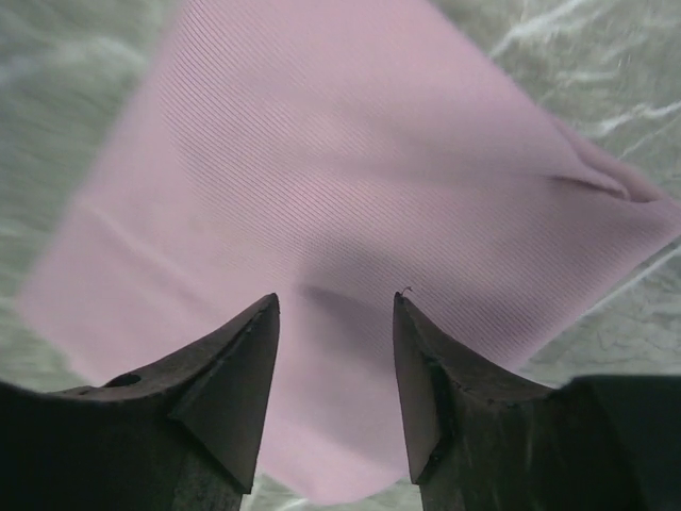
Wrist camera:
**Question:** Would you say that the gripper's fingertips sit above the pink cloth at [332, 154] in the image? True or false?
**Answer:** false

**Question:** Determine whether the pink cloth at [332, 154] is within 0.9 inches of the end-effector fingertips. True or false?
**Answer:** false

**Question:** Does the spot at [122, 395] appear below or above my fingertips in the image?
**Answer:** below

